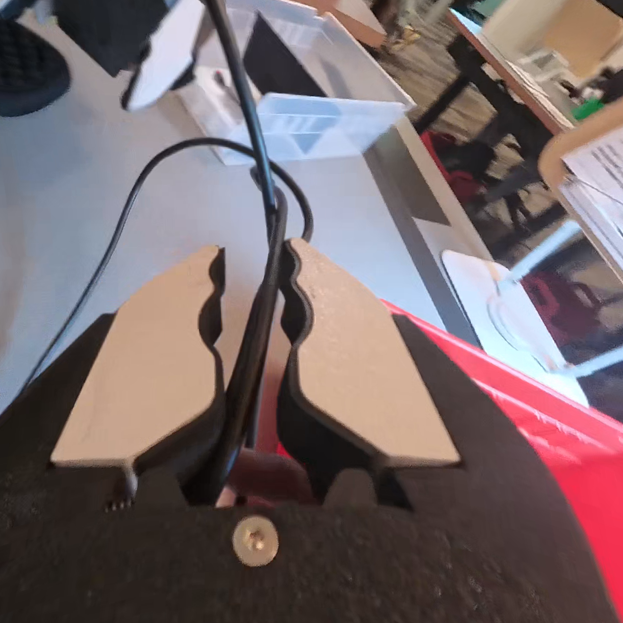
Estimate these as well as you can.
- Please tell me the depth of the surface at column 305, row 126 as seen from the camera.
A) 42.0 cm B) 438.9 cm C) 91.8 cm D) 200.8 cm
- A
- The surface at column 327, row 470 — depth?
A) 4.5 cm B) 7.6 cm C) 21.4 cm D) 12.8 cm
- B
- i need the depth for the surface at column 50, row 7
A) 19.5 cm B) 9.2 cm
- A
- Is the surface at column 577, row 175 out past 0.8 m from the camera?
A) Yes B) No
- B
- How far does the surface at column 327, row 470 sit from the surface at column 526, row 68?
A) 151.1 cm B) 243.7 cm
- B
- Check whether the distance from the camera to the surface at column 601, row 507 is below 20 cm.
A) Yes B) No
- B
